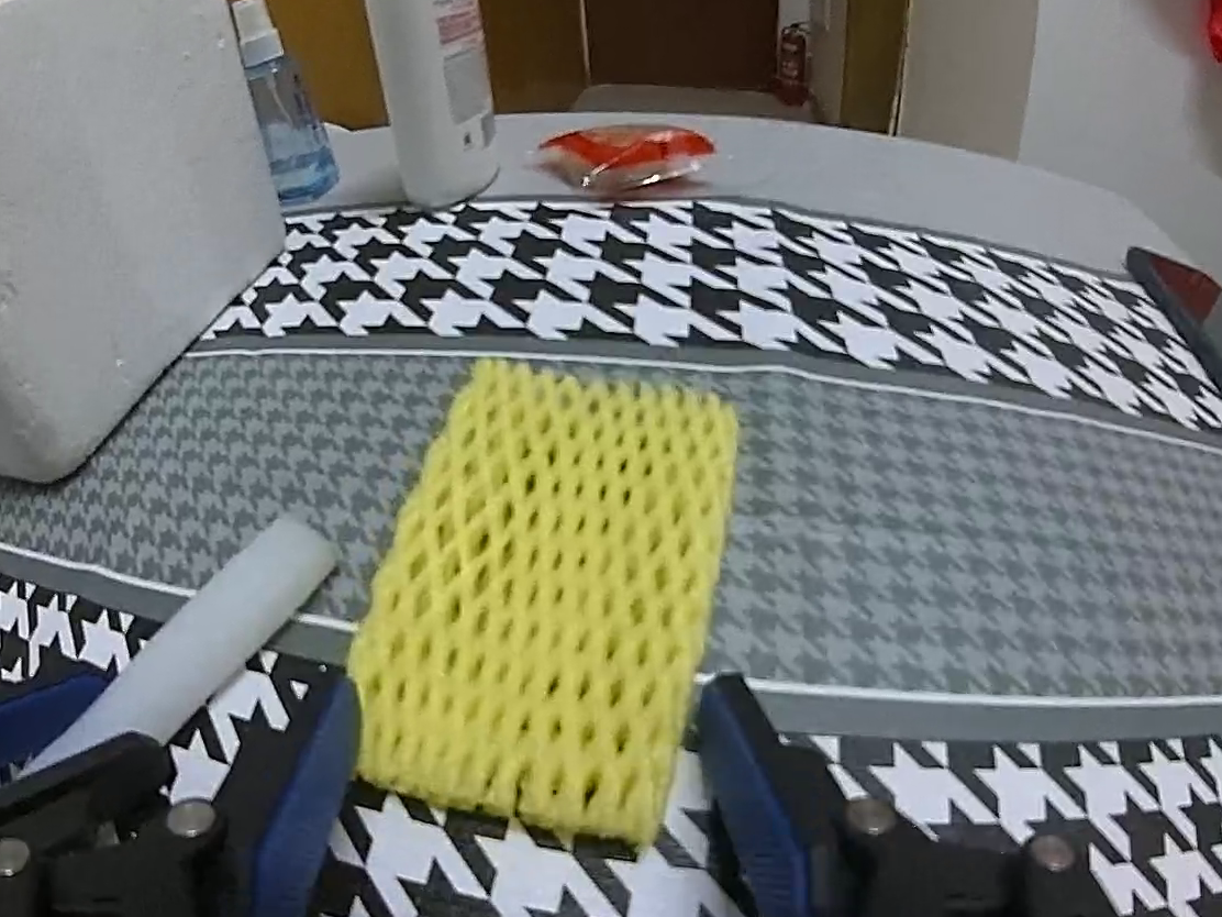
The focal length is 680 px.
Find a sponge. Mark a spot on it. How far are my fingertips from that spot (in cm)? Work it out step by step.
Where the fingertips would meet: pixel (533, 695), depth ≈ 12.9 cm
Sponge: pixel (529, 642), depth ≈ 12.9 cm
Ahead = object depth − fingertip depth = 12.9 − 12.9 = 0.0 cm
Right of the fingertips ≈ -0.1 cm
Down from the fingertips ≈ -1.1 cm
Distance = √(ahead² + right² + down²) = √(0.0² + (-0.1)² + (-1.1)²) = 1.1 cm
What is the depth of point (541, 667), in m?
0.125
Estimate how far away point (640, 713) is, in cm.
11.7
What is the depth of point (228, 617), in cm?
14.2
